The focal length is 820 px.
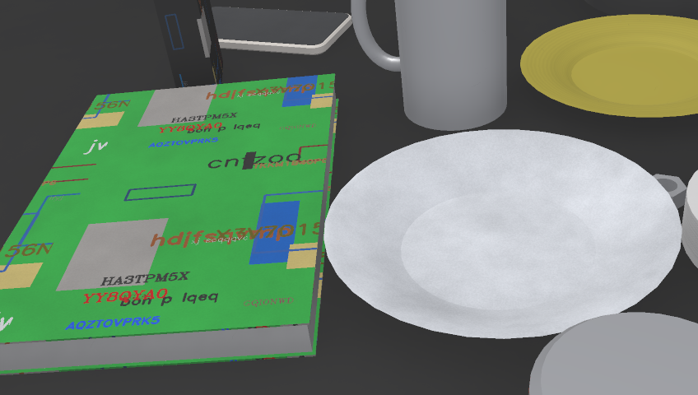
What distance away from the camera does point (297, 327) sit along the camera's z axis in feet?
1.183

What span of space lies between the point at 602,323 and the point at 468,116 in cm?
22.3

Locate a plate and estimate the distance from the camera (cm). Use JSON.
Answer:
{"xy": [619, 65], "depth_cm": 55.8}

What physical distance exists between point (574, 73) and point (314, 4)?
0.880 feet

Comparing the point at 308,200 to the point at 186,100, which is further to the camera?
the point at 186,100

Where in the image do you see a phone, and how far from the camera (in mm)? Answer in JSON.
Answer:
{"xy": [278, 30], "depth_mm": 669}

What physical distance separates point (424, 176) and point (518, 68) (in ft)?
0.546

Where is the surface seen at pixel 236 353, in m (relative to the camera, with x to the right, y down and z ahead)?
(-0.051, 0.070, 0.371)

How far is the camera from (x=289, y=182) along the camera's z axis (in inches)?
17.82

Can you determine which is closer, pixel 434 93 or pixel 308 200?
pixel 308 200

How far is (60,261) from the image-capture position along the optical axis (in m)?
0.416

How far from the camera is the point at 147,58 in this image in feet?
2.208

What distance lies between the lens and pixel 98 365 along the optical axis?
377 mm

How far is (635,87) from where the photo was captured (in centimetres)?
53.0

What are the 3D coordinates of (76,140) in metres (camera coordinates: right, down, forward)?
(-0.173, -0.036, 0.523)

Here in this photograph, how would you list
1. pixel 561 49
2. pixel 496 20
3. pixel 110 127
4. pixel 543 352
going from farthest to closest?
1. pixel 561 49
2. pixel 110 127
3. pixel 496 20
4. pixel 543 352

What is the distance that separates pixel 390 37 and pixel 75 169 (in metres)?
0.276

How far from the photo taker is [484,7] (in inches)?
18.82

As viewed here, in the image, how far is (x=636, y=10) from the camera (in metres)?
0.618

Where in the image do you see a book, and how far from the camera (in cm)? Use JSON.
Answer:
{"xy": [176, 231], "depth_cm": 42.6}
